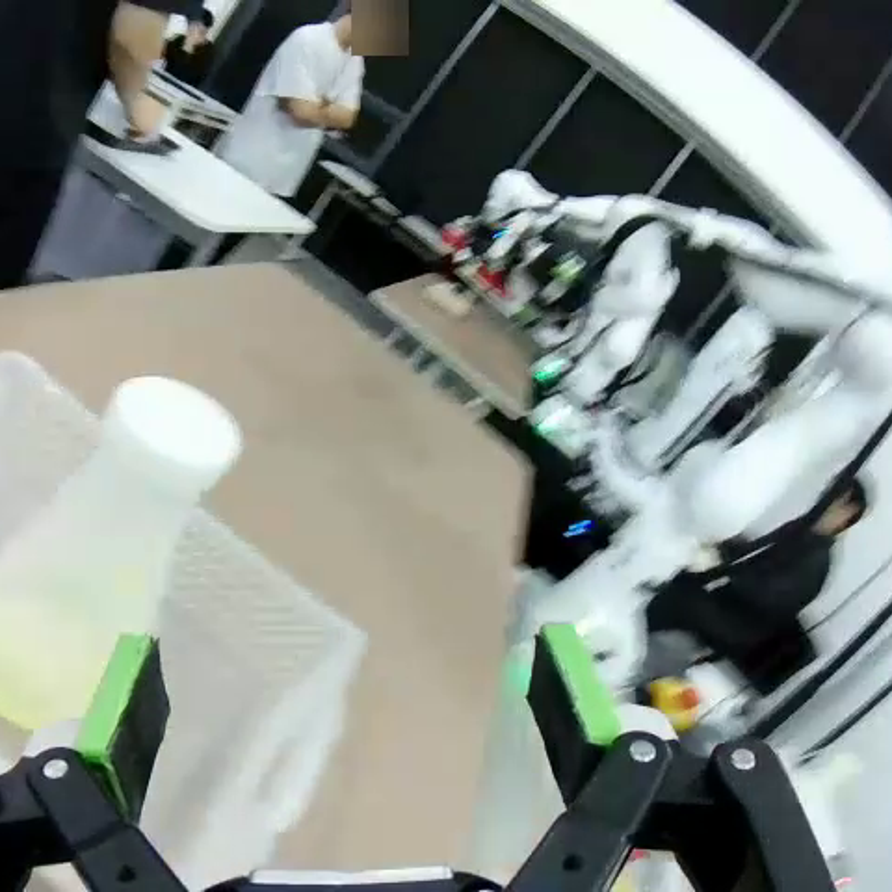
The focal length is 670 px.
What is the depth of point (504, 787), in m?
0.69
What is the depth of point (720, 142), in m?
3.22
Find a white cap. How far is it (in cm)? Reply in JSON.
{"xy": [164, 422], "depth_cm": 24.7}
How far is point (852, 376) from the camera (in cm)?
74.7
